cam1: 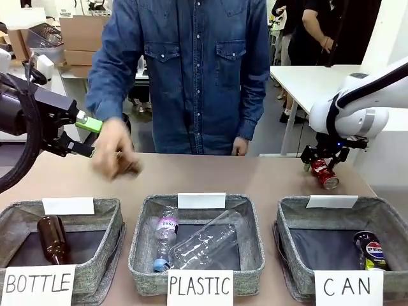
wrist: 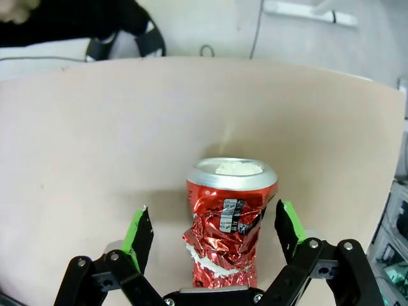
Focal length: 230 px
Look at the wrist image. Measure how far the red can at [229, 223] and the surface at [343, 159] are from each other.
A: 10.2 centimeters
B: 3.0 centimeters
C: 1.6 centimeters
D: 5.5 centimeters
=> A
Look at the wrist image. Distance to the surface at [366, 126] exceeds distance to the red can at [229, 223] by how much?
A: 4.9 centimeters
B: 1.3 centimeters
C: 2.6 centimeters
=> C
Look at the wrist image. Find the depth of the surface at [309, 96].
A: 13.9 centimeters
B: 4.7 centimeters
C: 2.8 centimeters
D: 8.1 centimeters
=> A
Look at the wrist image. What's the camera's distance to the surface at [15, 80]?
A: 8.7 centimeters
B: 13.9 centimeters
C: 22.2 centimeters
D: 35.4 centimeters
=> B
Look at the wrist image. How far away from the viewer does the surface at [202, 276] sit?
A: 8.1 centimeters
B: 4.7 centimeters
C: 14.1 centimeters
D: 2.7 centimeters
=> C
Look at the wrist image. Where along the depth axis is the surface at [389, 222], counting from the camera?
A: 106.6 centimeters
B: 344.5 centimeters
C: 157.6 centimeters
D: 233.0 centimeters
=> A
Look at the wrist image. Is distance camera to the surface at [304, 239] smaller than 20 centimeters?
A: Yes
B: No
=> A
